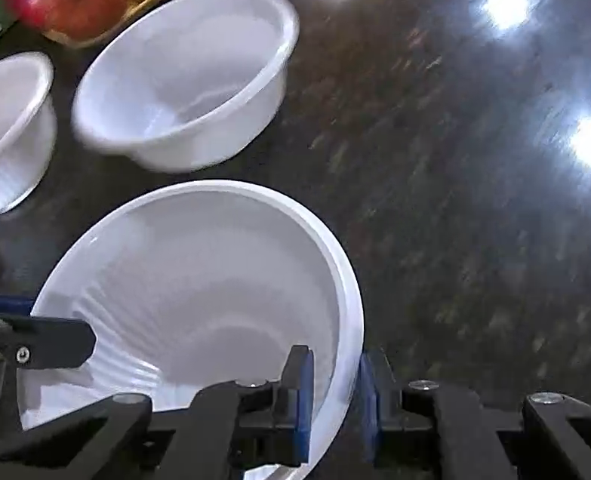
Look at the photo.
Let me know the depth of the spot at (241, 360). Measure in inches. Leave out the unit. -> 8.0
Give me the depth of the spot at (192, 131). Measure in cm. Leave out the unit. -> 26.1
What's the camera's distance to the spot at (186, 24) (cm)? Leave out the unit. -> 32.5
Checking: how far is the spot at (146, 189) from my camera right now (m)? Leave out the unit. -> 0.321
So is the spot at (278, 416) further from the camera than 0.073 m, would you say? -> yes
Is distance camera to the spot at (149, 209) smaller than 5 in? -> no
